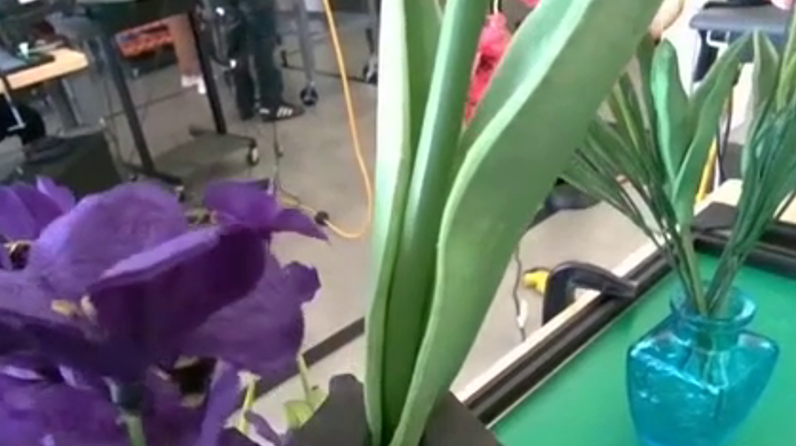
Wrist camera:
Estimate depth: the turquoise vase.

about 38.1 centimeters

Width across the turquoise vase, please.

about 8.1 centimeters

